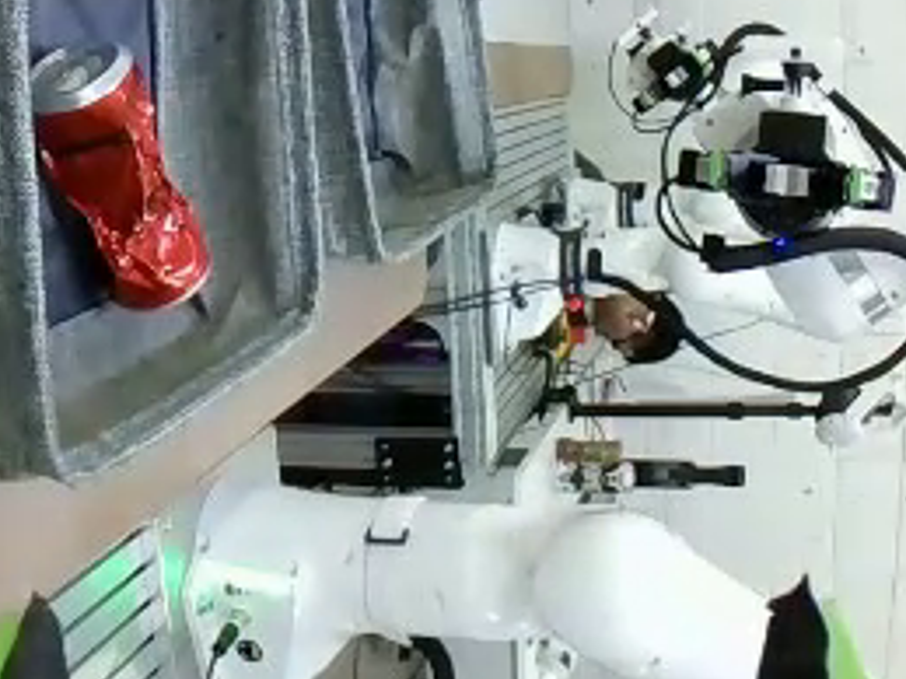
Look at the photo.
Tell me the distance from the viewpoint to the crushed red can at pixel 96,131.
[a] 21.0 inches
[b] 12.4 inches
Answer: [a] 21.0 inches
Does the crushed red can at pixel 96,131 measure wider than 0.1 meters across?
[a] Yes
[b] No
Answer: [b] No
